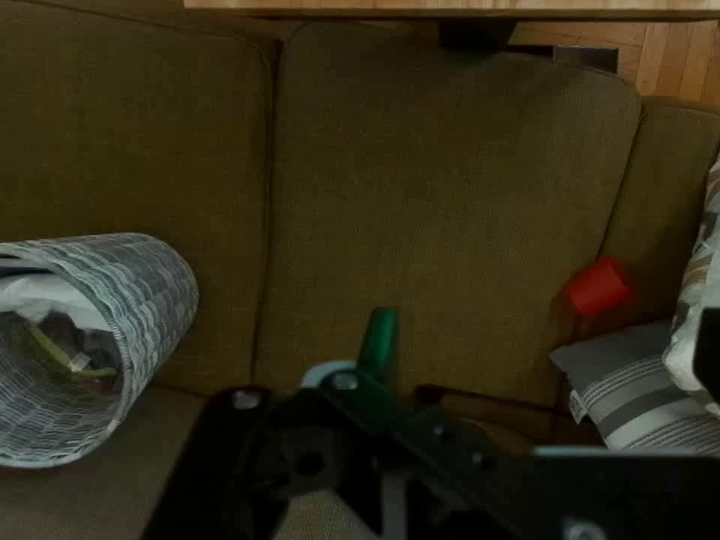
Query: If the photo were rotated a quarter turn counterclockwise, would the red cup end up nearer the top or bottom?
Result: top
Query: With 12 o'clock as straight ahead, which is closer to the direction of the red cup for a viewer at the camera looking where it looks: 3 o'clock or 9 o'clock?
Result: 3 o'clock
